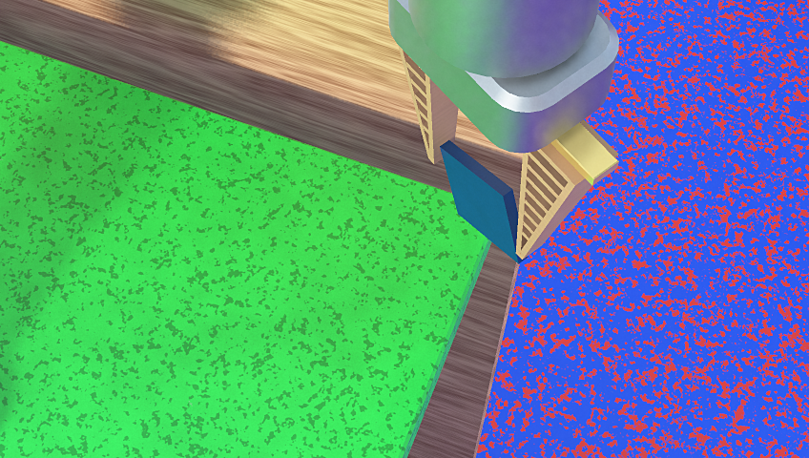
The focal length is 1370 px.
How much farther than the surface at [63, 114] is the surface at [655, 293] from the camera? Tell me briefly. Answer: I'd say 64.5 centimeters.
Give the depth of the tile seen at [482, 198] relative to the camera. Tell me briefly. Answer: Close to 65.8 centimeters.
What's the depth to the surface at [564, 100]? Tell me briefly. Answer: Around 51.3 centimeters.
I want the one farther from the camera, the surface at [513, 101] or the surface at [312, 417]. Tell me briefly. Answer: The surface at [312, 417] is farther.
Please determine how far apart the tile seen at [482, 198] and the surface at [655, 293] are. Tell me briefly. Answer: I'd say 85.7 centimeters.
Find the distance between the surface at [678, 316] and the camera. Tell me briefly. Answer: The depth is 146.6 centimeters.
